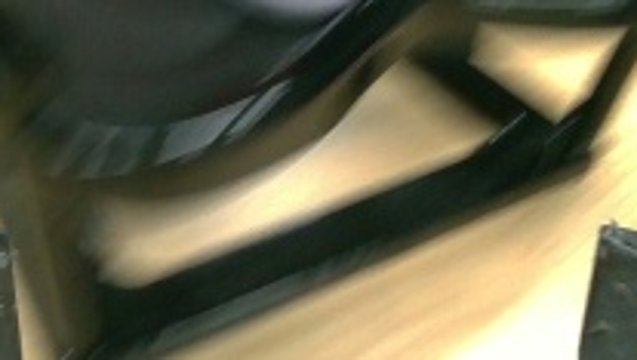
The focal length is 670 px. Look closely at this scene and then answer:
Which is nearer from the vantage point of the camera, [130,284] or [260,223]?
[130,284]

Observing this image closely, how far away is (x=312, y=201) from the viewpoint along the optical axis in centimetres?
31.5

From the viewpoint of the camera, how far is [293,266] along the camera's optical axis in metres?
0.277

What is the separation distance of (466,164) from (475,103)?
6.8 centimetres

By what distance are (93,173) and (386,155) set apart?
0.685 ft

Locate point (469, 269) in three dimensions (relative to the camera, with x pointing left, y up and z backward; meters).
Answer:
(-0.064, -0.039, -0.300)

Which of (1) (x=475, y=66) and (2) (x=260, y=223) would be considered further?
(1) (x=475, y=66)

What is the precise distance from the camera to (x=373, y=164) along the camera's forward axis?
1.126 feet

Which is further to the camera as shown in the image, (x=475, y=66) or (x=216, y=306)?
(x=475, y=66)

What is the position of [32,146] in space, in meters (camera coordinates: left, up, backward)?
(0.073, 0.009, -0.162)

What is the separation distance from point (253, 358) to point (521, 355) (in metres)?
0.106

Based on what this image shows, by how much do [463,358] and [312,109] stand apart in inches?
5.22

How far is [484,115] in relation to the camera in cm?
39.0

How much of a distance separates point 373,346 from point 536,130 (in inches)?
6.56

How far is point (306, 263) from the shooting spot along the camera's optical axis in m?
0.279

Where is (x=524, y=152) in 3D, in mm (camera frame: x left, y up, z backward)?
(-101, 13, -352)

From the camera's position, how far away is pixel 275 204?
0.311m

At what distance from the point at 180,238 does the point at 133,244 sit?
0.020m

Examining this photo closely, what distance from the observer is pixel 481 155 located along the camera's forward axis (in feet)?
1.147

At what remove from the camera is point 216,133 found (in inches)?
6.76

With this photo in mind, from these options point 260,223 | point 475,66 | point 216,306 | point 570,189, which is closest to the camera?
point 216,306

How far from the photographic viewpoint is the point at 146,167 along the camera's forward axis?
16.4 cm

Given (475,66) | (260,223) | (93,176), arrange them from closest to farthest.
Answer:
(93,176)
(260,223)
(475,66)
